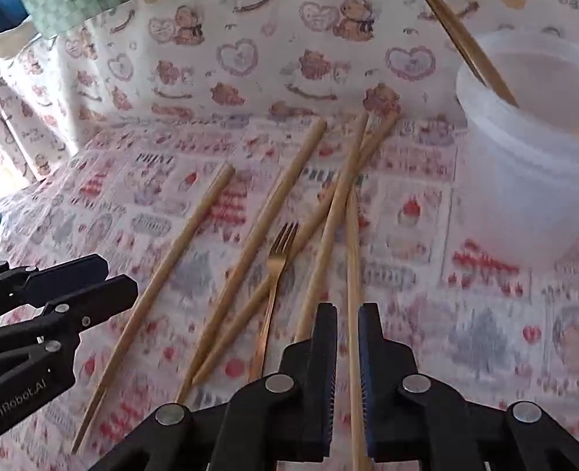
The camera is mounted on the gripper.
**Question:** What is the depth value of the translucent white plastic tub at (545, 173) (meters)? Format: JSON
**Answer:** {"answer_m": 0.107}

**Question:** What's the depth of point (120, 232) in this frame (meters)? Format: JSON
**Answer:** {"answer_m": 0.271}

**Question:** i need the depth for point (565, 395)
Answer in meters. Format: JSON
**Answer:** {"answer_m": 0.123}

**Question:** Okay, the small golden metal fork at (278, 259) versus point (155, 29): which one's closer to the camera? Format: JSON
**Answer:** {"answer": "small golden metal fork at (278, 259)"}

